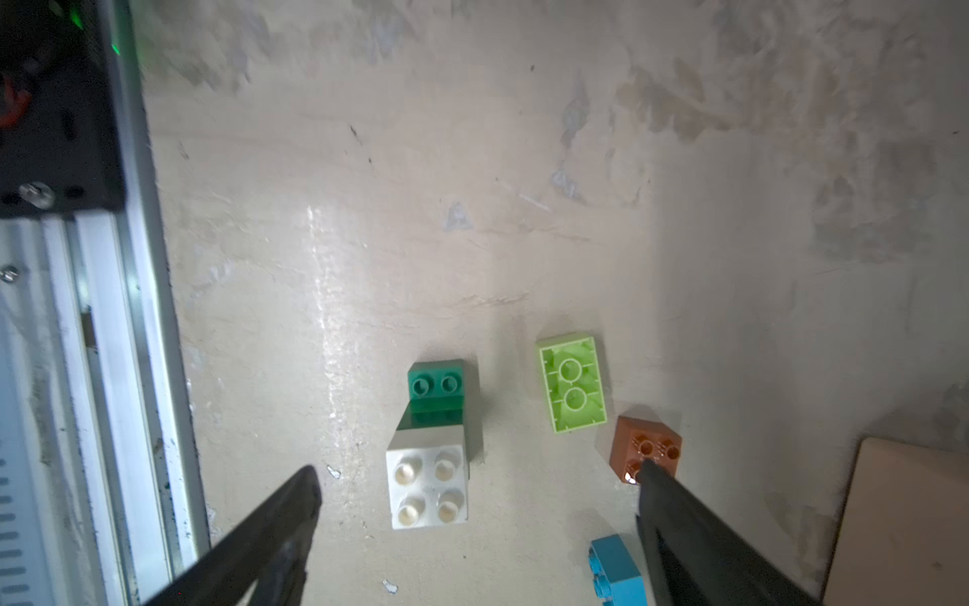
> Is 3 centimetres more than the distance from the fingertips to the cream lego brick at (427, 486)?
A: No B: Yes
A: No
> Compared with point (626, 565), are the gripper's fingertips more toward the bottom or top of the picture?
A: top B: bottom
A: top
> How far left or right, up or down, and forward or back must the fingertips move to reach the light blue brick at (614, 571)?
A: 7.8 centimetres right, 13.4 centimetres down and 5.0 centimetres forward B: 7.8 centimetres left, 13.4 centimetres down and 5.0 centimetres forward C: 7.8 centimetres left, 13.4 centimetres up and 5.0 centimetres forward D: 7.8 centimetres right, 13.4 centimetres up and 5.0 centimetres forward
A: 7.8 centimetres right, 13.4 centimetres down and 5.0 centimetres forward
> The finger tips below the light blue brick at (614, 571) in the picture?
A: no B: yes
A: no
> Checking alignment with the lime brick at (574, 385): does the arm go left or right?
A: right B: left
A: right
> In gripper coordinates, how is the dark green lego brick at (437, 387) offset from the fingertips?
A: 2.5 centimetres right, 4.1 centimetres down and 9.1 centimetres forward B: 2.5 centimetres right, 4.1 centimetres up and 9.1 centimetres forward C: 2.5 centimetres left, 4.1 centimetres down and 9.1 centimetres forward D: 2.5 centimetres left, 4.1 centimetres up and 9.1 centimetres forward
C: 2.5 centimetres left, 4.1 centimetres down and 9.1 centimetres forward
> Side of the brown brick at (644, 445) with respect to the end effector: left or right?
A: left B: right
B: right
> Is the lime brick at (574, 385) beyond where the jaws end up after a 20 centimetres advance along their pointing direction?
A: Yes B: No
B: No
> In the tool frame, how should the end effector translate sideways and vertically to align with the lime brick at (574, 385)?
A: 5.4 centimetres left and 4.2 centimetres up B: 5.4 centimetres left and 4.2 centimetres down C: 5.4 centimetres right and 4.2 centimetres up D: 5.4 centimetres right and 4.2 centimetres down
D: 5.4 centimetres right and 4.2 centimetres down
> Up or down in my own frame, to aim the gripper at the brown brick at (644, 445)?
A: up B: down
B: down
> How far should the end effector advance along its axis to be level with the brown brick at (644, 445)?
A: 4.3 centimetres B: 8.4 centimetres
B: 8.4 centimetres
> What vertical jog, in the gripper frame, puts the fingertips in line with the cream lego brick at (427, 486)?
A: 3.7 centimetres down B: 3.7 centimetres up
A: 3.7 centimetres down
